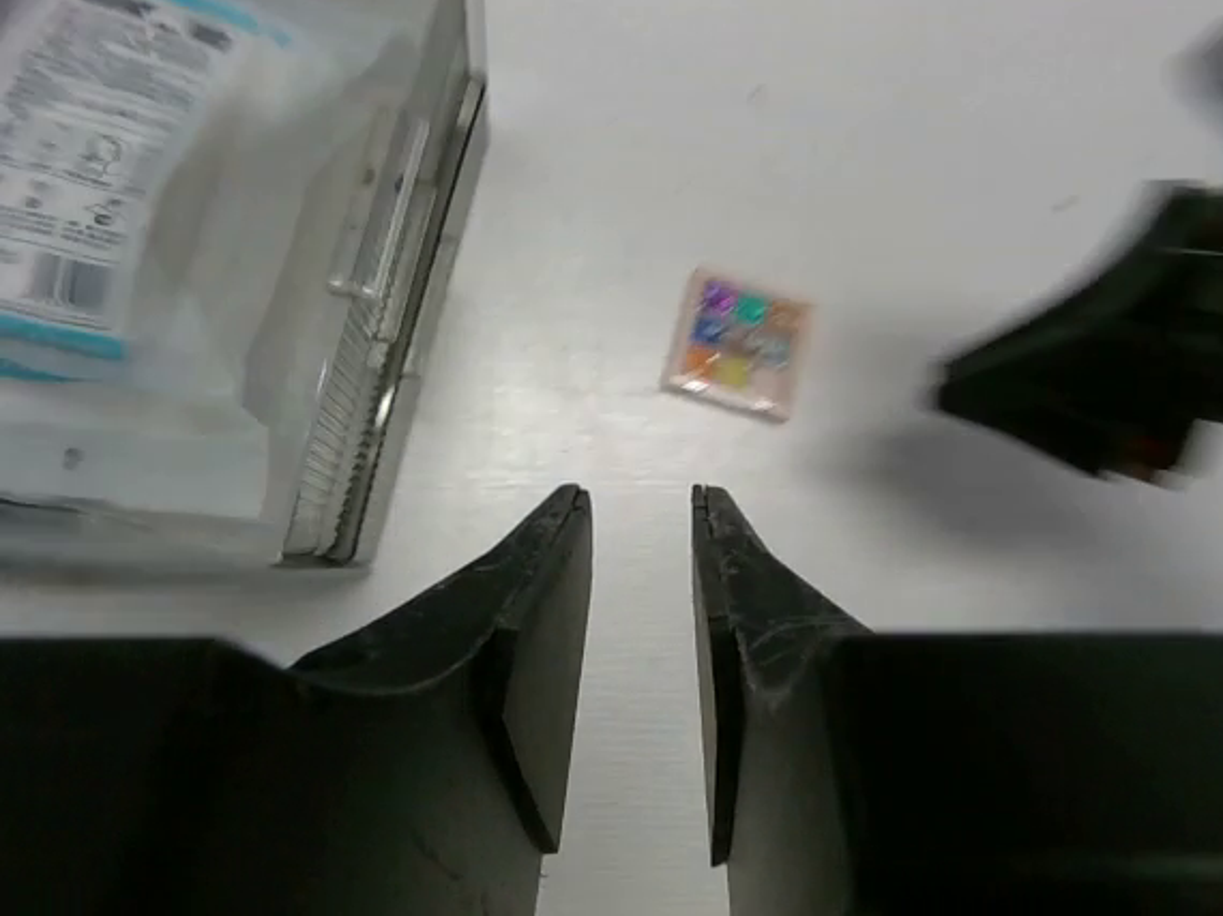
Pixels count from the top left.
When the square palette is moved over to the white-blue packet, does it end up farther from the camera or closer to it? closer
Is the square palette over 0.16 m wide? nope
Is the square palette positioned on the right or on the left of the white-blue packet, as seen in the image? right
To bring the white-blue packet over to the square palette, does the robot need to move it down or up in the image? down
